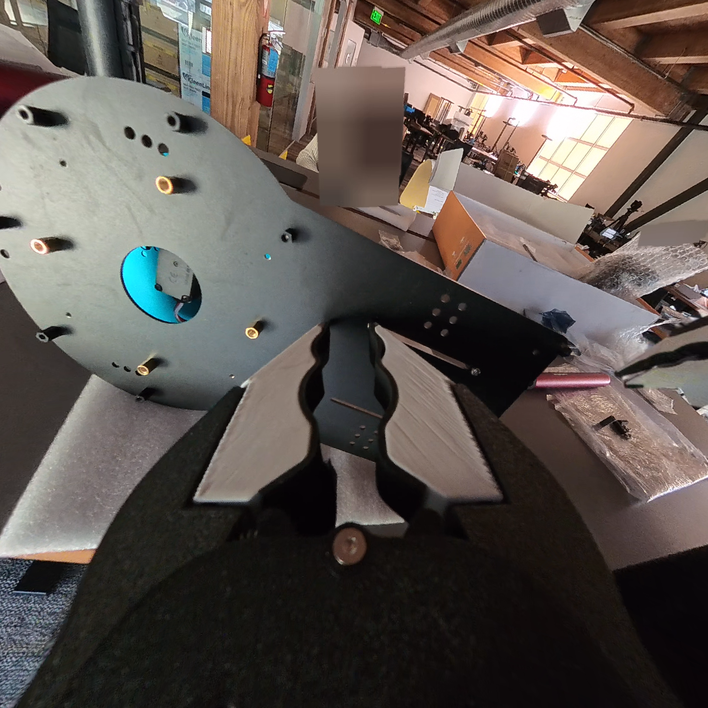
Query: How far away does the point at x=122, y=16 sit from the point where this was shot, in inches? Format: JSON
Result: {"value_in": 11.9}
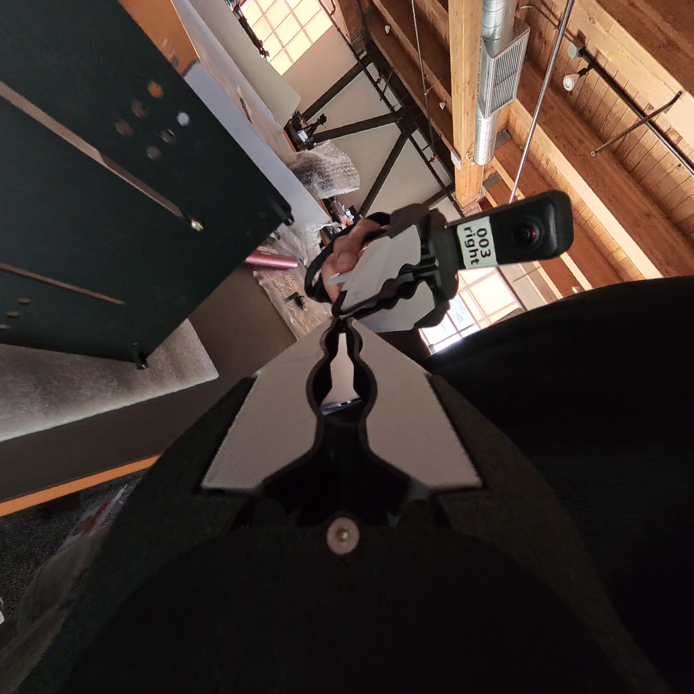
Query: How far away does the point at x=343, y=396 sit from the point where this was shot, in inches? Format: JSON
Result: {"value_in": 16.5}
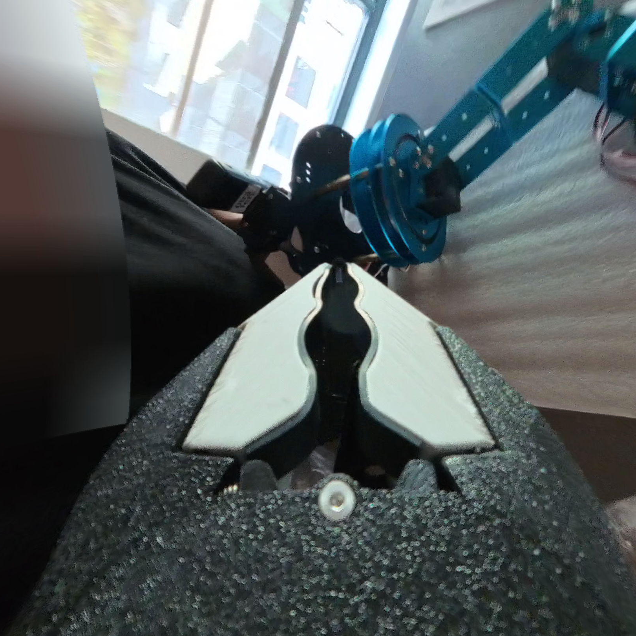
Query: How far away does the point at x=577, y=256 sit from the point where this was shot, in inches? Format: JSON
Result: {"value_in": 8.1}
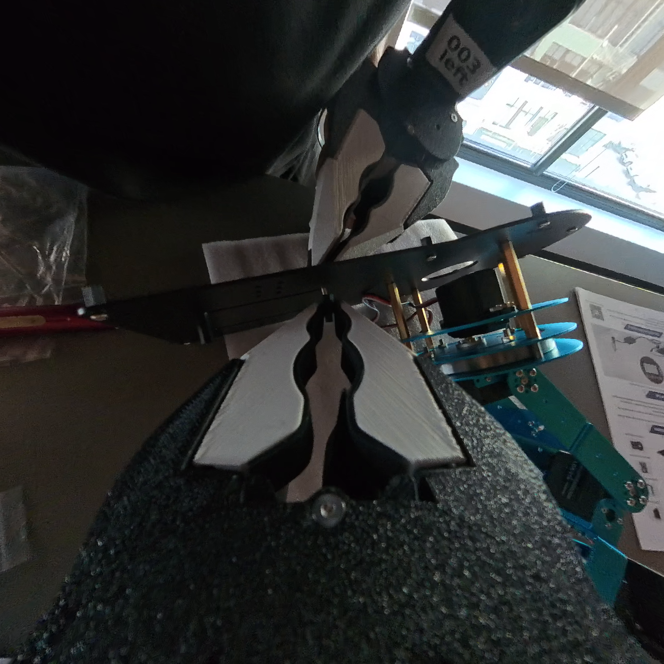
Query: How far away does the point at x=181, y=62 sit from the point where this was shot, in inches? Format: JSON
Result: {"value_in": 6.4}
